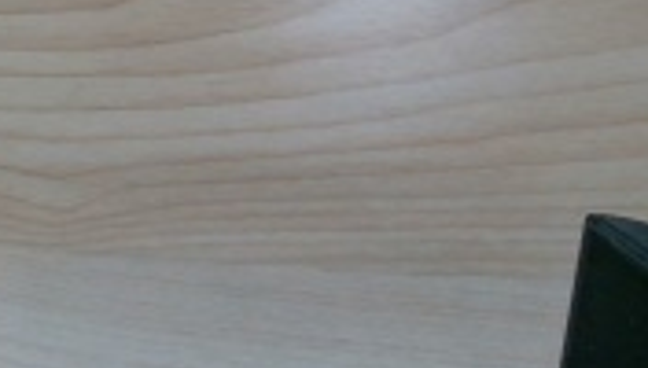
Query: What's the camera depth reading for the spot at pixel 266,241?
1) 69.3 centimetres
2) 144.3 centimetres
3) 16.0 centimetres
4) 33.2 centimetres
Result: 3
Query: How far back from the lens is the table near 248,12?
1) 19.8 centimetres
2) 9.6 centimetres
Result: 1
Query: the depth at the spot at pixel 458,145?
1) 17.7 centimetres
2) 38.4 centimetres
Result: 1
